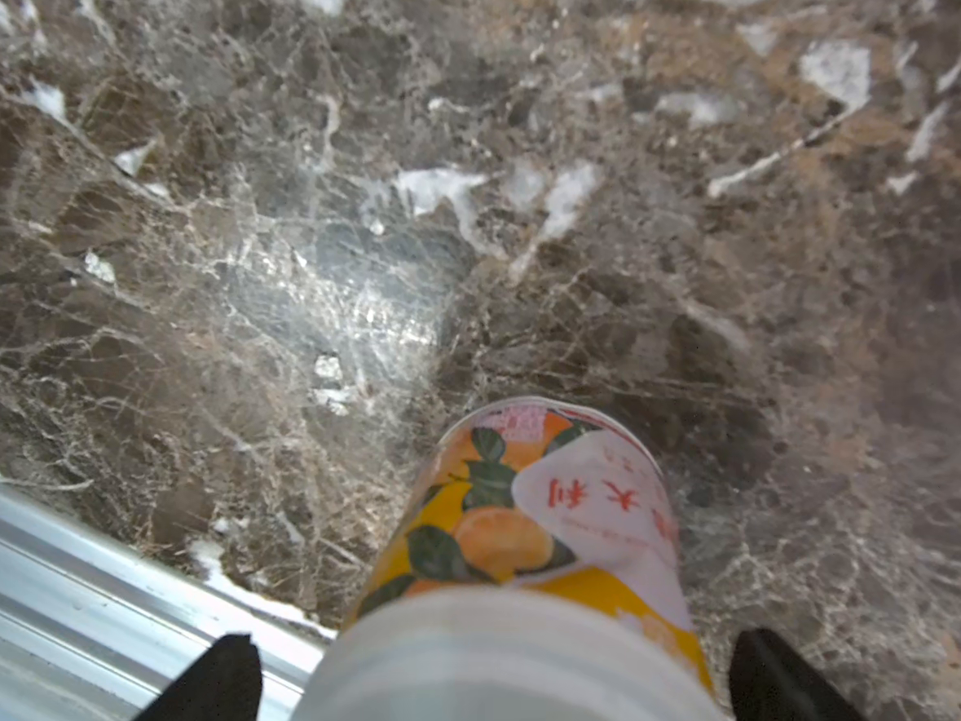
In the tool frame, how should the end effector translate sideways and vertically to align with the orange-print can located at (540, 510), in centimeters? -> 0.8 cm to the right and 2.8 cm up
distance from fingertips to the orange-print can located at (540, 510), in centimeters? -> 2.9 cm
